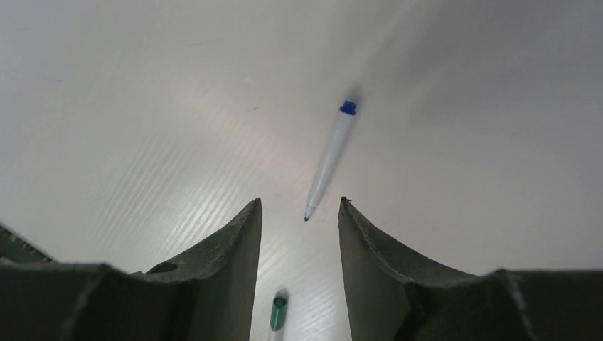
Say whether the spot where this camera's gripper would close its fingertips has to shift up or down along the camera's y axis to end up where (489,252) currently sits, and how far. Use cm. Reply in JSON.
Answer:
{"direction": "down", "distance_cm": 3.6}

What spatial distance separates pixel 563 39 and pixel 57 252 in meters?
0.426

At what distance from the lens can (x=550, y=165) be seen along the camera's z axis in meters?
0.163

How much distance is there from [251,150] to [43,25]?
15.3 cm

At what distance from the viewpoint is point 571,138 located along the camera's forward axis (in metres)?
0.155

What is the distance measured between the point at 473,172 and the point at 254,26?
0.483 feet

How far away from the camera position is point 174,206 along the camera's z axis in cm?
23.9

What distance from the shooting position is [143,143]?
0.715 feet

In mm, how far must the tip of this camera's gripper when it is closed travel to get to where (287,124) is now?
59

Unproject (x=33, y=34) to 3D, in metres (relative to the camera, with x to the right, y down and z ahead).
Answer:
(-0.176, -0.088, 0.197)

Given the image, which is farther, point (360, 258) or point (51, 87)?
point (51, 87)

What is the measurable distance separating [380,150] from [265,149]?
7.2 centimetres

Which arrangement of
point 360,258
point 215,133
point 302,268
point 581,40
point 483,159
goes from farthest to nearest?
point 302,268
point 215,133
point 483,159
point 581,40
point 360,258

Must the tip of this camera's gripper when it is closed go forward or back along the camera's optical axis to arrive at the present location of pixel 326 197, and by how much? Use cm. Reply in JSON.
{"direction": "forward", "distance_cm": 5.5}

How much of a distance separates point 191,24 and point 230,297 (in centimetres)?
15.5

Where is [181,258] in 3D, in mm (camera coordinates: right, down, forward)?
(-32, 23, 80)

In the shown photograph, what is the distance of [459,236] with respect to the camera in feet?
0.641

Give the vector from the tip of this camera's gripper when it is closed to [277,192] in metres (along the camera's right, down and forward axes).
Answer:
(-0.017, -0.002, 0.061)

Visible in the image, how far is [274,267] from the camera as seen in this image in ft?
0.805

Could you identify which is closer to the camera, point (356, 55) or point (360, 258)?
point (360, 258)

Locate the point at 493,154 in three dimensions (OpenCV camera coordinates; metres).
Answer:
(0.104, -0.009, 0.168)

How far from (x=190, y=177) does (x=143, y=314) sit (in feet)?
0.627

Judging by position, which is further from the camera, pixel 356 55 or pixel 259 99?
pixel 259 99

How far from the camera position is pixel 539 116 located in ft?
0.504

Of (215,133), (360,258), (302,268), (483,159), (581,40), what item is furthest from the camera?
(302,268)

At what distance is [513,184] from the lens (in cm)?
17.2

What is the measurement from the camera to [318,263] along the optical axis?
0.765 ft
